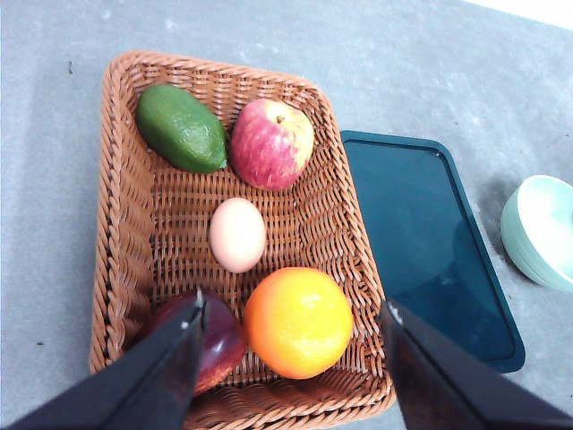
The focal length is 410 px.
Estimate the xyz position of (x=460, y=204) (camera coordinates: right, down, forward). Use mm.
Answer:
(191, -11, 480)

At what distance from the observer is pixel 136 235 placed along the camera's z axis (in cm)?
29.5

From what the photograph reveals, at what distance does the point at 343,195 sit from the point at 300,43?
270 mm

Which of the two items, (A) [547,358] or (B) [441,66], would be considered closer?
(A) [547,358]

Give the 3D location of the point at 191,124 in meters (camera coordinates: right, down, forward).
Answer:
(-0.085, -0.071, 0.324)

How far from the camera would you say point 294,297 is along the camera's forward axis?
0.277m

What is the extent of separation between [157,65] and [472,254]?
36.9 cm

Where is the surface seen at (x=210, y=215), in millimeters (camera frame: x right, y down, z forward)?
(-75, 1, 350)

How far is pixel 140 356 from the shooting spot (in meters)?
0.091

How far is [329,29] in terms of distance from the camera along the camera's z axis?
1.837 feet

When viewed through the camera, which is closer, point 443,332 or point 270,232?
point 270,232

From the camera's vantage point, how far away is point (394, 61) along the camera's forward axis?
577 mm

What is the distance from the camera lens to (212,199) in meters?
0.358

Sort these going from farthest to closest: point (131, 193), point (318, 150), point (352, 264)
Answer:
1. point (318, 150)
2. point (352, 264)
3. point (131, 193)

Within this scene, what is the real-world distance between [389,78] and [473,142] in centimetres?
14.3

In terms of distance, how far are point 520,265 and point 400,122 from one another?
218 millimetres

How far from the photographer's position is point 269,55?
19.30 inches

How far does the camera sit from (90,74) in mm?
388

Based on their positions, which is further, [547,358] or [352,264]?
[547,358]

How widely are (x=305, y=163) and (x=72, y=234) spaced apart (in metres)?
0.193

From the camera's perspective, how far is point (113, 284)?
9.67 inches

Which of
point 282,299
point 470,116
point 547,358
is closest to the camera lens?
point 282,299

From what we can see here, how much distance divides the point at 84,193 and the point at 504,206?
0.466 meters
